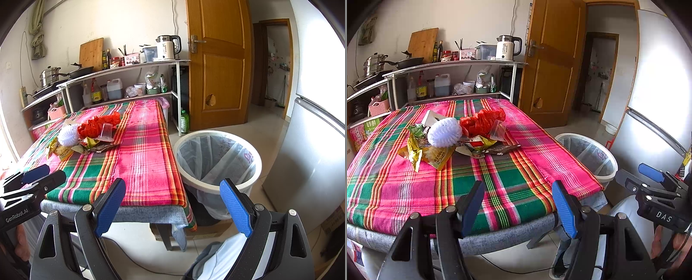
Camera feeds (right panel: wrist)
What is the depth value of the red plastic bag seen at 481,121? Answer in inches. about 9.9 in
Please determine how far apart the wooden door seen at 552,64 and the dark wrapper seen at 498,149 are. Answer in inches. about 50.8 in
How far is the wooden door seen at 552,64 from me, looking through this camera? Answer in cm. about 113.8 cm
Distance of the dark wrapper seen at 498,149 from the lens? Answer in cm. about 25.9 cm
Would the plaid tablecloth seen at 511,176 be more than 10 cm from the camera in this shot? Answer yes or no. yes
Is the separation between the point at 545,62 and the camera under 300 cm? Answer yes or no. yes
